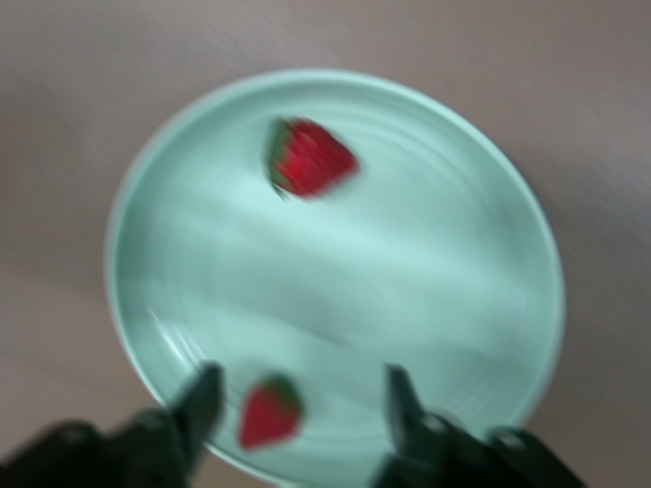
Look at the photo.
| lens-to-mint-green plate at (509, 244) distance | 16 cm |
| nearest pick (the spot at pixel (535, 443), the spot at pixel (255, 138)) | the spot at pixel (535, 443) |
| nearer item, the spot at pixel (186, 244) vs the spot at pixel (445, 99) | the spot at pixel (445, 99) |
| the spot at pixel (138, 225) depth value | 18 cm |
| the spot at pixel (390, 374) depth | 15 cm |
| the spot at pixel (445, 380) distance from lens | 19 cm |
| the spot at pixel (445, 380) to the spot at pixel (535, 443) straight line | 9 cm |
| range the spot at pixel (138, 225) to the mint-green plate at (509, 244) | 16 cm |
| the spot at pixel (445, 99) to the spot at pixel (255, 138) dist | 8 cm |
